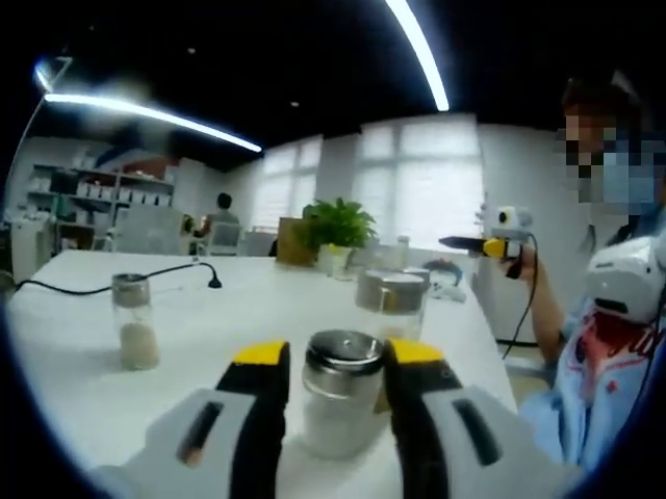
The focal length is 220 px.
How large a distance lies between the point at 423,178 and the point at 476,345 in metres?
2.489

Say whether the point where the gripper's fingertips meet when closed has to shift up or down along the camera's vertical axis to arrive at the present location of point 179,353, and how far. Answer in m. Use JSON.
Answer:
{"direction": "down", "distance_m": 0.073}

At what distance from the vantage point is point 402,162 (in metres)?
2.570

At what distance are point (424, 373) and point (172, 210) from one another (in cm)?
159.4

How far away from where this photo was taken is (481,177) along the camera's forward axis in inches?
80.00

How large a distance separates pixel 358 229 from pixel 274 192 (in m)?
3.236

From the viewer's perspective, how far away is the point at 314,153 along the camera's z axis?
3.383 m

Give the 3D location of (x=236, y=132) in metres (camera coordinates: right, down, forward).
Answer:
(-1.982, -2.215, 3.458)

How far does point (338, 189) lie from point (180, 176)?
377.5 centimetres

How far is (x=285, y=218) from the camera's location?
118.0 cm

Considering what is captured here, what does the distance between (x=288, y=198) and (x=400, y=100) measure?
2.411 meters

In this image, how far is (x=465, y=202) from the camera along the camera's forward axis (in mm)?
2143

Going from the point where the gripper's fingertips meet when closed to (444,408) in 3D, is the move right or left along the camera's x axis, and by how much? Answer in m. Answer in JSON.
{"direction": "right", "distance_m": 0.033}

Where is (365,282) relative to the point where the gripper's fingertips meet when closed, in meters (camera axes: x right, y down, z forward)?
(0.023, -0.023, 0.041)

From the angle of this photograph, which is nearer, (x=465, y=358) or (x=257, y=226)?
(x=465, y=358)

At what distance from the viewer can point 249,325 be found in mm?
311

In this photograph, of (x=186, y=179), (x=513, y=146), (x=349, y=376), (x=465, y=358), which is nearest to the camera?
(x=349, y=376)

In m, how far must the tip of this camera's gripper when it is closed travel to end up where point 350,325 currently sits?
0.274

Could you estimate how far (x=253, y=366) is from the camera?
7.8cm

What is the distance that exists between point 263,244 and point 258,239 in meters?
0.110

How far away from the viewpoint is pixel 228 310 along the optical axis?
0.355 metres

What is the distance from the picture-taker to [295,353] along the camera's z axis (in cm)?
25.2

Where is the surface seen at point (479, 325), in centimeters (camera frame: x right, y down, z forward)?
(30.9, 17.5, 38.4)

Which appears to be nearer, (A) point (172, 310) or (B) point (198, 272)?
(A) point (172, 310)

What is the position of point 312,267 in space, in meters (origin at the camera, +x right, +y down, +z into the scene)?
(-0.141, 0.112, 1.158)

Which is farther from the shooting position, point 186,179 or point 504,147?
point 186,179

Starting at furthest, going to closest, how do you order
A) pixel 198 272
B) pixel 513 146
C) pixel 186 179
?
pixel 186 179
pixel 513 146
pixel 198 272
